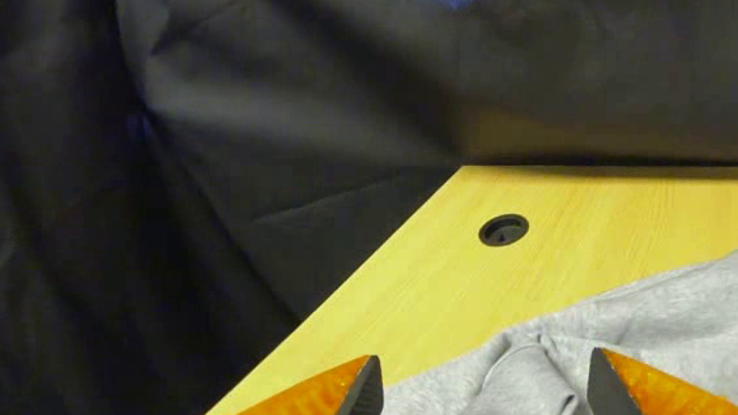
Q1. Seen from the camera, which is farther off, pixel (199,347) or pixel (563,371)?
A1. The more distant is pixel (199,347).

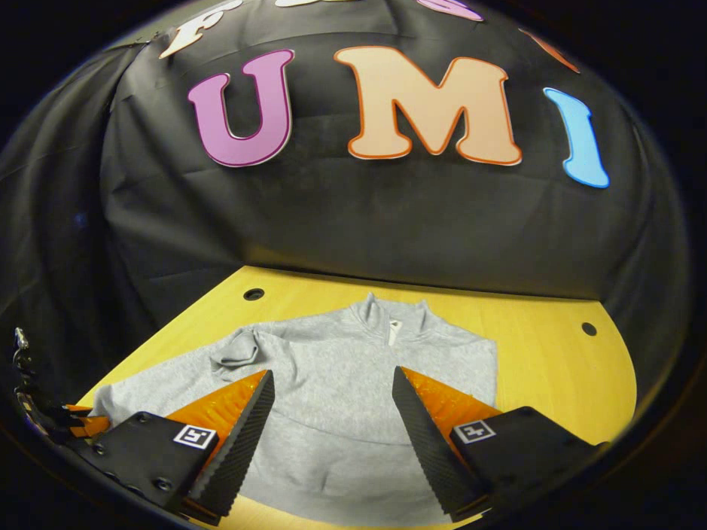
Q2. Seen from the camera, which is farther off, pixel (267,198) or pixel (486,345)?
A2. The more distant is pixel (267,198).

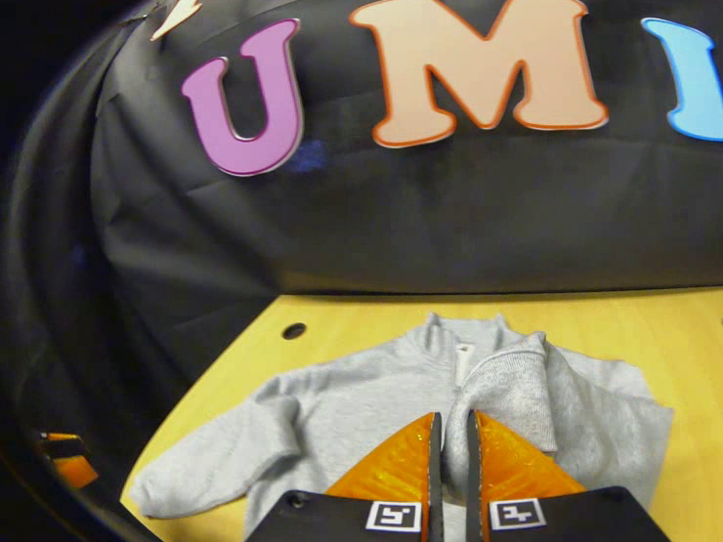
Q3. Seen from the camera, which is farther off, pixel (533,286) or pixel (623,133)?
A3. The more distant is pixel (533,286).

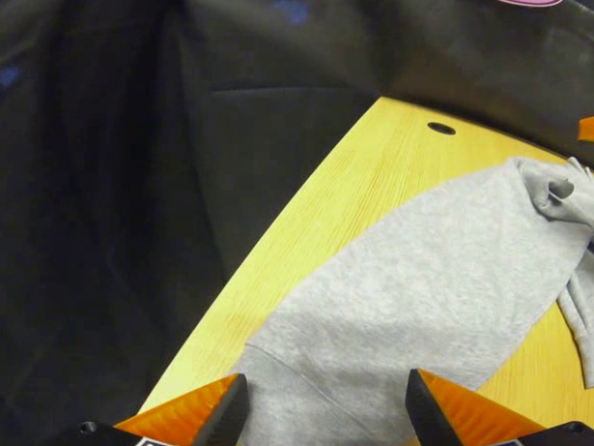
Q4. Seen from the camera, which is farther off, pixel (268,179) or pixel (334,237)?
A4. The more distant is pixel (268,179).

